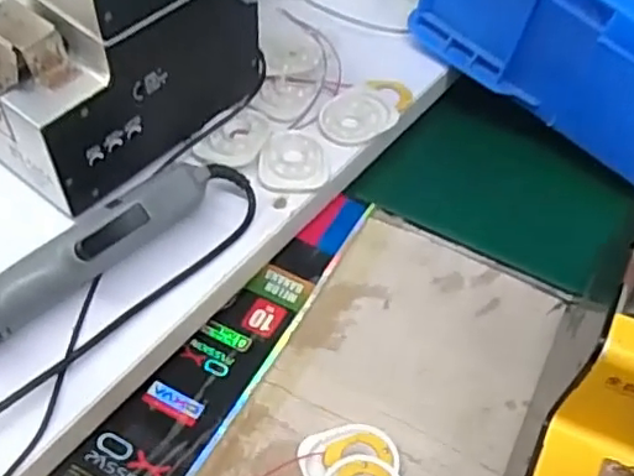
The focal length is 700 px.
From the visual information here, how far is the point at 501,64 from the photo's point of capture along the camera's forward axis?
1.885 feet

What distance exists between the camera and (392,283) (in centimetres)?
49.5

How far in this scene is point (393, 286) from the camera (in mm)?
494

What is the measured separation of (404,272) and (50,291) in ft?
0.776

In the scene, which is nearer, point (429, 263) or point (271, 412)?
point (271, 412)

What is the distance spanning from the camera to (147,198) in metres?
0.444

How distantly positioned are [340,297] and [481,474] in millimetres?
152

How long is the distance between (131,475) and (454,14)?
419 mm

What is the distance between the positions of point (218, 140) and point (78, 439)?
23.8 centimetres

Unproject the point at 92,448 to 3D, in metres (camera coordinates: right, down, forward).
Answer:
(-0.137, 0.127, 0.405)

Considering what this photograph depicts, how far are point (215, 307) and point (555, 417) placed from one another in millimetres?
230

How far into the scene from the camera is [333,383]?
44.6cm

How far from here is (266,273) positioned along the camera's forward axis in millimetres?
498

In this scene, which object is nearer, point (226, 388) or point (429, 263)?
point (226, 388)

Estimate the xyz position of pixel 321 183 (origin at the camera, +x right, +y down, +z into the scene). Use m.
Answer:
(0.003, -0.035, 0.515)

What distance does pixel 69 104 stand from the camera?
43.4 centimetres

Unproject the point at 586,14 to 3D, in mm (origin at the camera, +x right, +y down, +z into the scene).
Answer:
(174, -140, 500)

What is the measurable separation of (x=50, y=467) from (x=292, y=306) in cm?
18.9

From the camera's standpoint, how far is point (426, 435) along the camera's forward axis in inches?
16.85

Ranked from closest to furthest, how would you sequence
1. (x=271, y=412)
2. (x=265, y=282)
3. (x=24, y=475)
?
1. (x=24, y=475)
2. (x=271, y=412)
3. (x=265, y=282)

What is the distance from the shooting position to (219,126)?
0.537 m

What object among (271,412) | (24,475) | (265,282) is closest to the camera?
(24,475)

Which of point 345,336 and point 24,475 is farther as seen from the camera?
point 345,336
